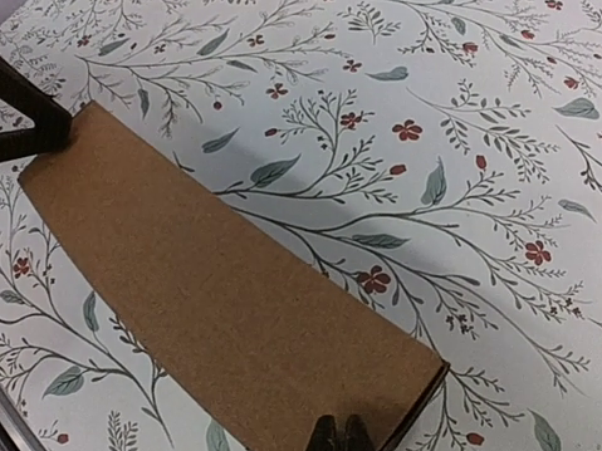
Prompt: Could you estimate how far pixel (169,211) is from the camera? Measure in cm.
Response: 13.5

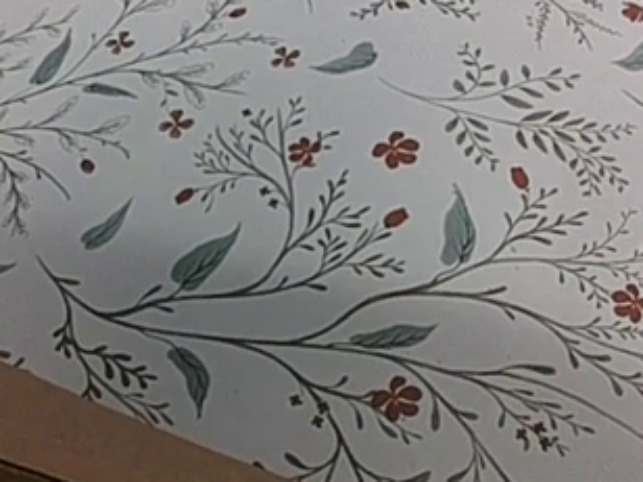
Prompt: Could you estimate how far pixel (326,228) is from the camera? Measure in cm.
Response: 26.1

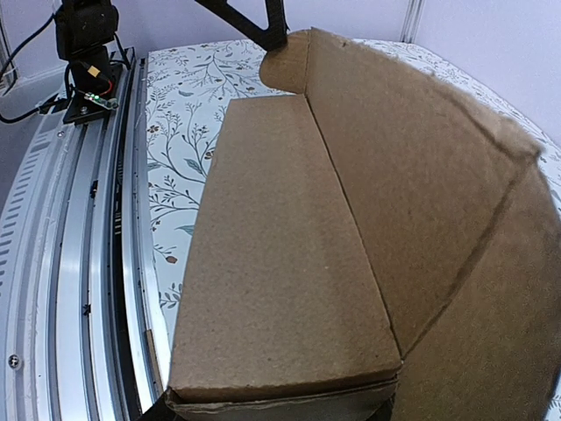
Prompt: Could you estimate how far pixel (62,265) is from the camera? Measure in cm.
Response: 18.9

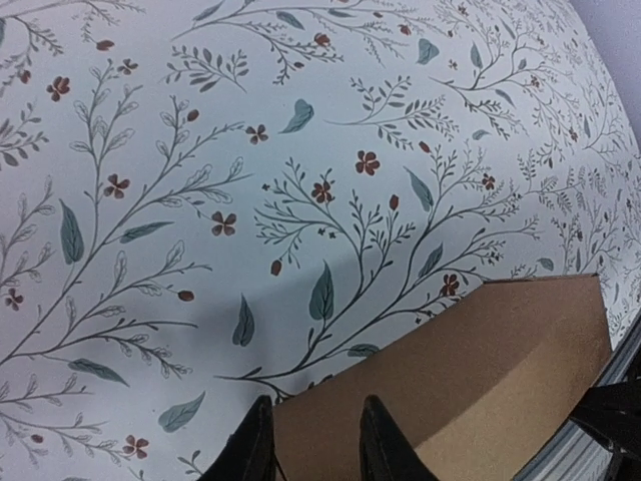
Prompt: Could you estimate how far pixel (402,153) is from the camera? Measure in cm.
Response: 21.3

